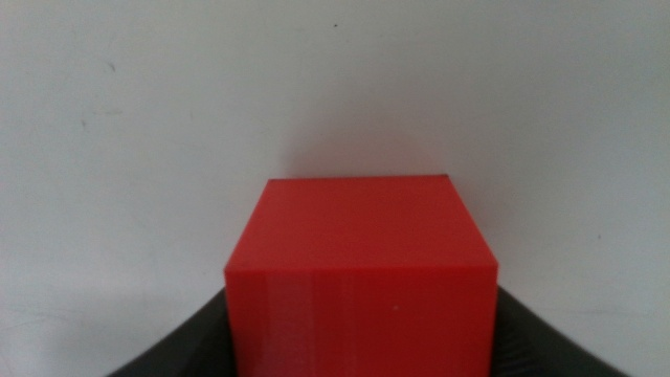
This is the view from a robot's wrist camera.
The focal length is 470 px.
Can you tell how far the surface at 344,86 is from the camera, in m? 0.130 m
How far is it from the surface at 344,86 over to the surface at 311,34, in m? 0.016 m
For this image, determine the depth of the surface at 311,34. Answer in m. 0.126 m
